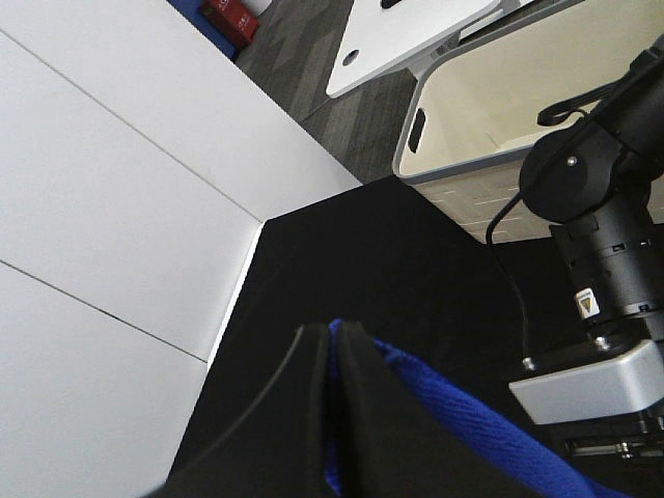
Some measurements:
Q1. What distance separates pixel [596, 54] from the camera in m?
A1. 0.731

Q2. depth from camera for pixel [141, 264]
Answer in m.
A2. 1.141

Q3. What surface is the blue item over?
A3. A plain black surface

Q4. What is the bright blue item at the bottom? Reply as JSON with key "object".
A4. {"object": "cloth"}

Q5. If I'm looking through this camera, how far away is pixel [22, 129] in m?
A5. 1.012

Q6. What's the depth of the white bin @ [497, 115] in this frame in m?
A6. 0.886

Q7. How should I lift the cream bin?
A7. Hold it by the handle slot and keep it level so nothing tips out.

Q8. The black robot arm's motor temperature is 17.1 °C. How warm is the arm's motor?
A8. The arm's motor is at 17.1 °C.

